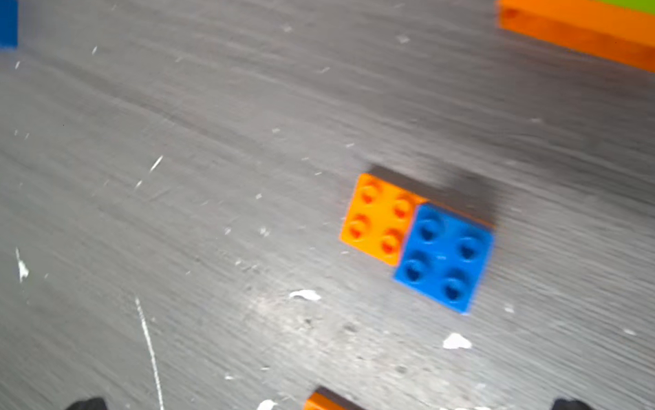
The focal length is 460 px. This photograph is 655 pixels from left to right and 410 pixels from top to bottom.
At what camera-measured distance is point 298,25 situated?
231 mm

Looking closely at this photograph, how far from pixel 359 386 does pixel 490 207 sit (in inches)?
4.07

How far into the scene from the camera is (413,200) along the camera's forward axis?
0.676ft

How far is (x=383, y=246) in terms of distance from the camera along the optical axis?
21.0 cm

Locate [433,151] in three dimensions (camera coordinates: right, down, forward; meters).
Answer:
(0.049, -0.024, 0.210)

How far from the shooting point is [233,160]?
252 mm

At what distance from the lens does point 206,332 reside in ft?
0.876

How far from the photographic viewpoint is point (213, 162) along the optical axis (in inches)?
10.11

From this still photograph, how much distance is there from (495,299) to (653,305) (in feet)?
0.196

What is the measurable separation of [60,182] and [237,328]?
151 millimetres

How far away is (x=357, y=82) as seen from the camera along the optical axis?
221 millimetres

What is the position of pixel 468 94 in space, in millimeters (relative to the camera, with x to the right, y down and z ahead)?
(63, -47, 202)

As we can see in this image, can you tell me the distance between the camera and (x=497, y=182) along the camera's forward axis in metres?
0.201

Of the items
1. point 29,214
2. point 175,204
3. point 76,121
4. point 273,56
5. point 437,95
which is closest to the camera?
point 437,95

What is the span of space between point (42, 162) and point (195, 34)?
0.458ft

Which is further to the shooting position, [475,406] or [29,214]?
[29,214]

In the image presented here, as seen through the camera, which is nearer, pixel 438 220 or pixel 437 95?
pixel 438 220

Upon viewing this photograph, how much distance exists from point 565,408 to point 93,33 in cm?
30.4

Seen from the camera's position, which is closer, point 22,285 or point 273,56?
point 273,56

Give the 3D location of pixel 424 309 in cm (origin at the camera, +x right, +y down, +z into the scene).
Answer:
(4.5, 4.4, 21.8)

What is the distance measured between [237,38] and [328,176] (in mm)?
87

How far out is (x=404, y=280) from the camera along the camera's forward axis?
18.8 cm

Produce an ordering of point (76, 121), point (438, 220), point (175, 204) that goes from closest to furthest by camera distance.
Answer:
point (438, 220) < point (175, 204) < point (76, 121)
